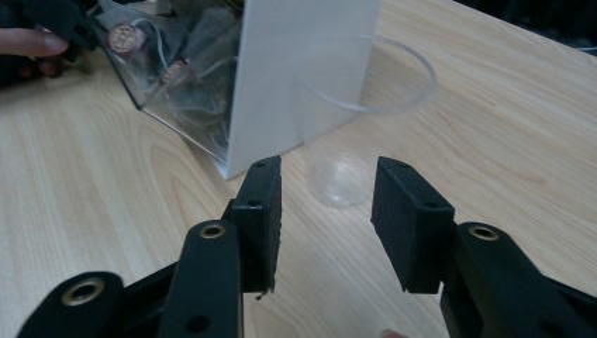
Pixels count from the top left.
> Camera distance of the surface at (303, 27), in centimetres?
17.1 cm
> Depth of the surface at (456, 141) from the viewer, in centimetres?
25.7 cm
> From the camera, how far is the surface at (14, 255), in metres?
0.179 m
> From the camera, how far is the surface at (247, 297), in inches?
6.6 in
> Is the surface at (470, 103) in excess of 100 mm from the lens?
yes
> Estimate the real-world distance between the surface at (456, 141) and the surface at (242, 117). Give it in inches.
7.2 in
